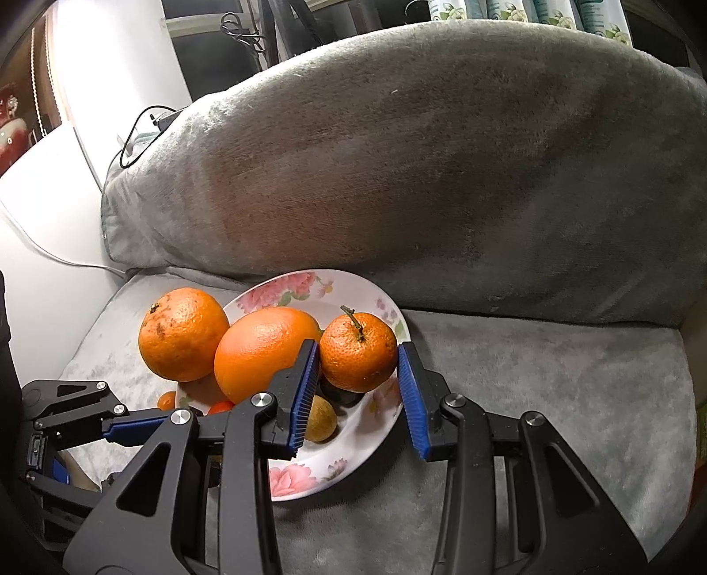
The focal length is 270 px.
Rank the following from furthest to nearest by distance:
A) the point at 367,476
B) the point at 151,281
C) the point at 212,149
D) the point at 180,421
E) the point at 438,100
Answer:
1. the point at 151,281
2. the point at 212,149
3. the point at 367,476
4. the point at 438,100
5. the point at 180,421

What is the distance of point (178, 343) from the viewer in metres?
0.138

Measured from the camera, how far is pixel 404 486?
0.116 m

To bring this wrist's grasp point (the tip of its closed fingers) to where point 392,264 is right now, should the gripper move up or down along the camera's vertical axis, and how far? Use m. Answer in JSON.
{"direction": "up", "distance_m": 0.047}

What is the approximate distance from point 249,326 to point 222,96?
16.7 cm

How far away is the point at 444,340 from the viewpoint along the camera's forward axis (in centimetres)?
18.1

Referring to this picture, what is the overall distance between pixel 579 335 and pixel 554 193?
0.348 ft

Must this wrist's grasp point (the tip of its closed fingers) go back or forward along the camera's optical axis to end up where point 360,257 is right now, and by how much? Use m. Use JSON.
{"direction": "forward", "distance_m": 0.067}

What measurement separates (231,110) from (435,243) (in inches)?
6.44

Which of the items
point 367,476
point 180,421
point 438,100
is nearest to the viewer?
point 180,421

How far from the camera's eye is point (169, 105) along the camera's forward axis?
1.434 ft

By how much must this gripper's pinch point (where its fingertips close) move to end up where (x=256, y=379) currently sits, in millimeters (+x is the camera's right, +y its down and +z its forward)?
(-55, 17, 4)

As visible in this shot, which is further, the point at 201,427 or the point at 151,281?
the point at 151,281

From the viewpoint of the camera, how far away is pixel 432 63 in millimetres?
93

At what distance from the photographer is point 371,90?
0.113 m

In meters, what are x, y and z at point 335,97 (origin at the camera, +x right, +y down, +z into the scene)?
(-0.011, -0.096, 0.120)

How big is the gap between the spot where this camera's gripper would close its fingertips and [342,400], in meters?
0.043

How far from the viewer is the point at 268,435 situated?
2.58 inches

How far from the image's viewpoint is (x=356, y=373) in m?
0.107

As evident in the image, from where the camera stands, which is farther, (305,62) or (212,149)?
(212,149)

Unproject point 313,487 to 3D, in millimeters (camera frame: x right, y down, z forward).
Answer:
(-20, 100, 102)

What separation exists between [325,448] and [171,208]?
10.38 inches

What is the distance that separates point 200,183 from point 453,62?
0.650 ft

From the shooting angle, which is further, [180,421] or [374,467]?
[374,467]

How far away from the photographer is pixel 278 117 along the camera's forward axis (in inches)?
5.41

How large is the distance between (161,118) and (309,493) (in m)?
0.479

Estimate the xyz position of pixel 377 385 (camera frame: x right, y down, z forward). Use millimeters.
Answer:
(10, 46, 113)
